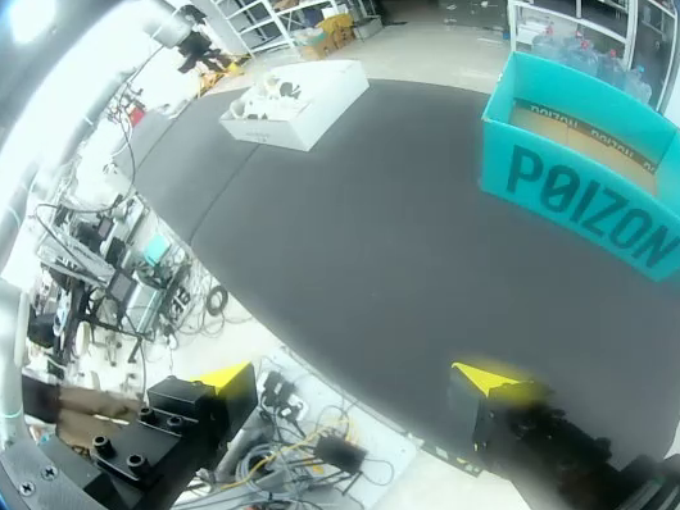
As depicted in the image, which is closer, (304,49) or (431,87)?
(431,87)

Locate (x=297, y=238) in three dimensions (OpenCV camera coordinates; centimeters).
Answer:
(-8.4, -3.1, 52.3)

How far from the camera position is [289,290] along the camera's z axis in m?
0.481

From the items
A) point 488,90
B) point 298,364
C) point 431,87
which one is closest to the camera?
point 431,87

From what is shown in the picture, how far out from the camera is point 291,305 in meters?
0.467

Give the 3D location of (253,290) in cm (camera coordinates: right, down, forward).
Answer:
(-17.1, 6.8, 51.4)

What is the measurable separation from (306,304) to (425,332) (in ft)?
0.671

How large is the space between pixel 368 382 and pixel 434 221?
0.277m

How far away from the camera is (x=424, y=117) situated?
0.543 meters

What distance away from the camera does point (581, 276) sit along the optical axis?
29.4 cm

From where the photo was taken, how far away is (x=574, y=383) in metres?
0.240

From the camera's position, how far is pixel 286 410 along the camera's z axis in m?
0.988

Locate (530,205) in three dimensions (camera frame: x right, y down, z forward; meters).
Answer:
(0.308, -0.086, 0.358)

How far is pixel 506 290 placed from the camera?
340 millimetres

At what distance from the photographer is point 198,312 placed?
161.9 centimetres

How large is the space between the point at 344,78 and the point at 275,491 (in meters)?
1.379

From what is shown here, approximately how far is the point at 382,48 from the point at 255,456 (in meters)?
3.591

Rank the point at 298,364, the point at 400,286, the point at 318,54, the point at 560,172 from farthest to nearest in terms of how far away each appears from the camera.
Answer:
the point at 318,54, the point at 298,364, the point at 400,286, the point at 560,172

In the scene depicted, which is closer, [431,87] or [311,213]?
[311,213]

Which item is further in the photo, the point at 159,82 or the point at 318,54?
the point at 159,82

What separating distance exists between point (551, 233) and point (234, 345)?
1526 mm

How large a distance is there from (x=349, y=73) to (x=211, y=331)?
1553 mm

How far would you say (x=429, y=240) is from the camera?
0.420 meters
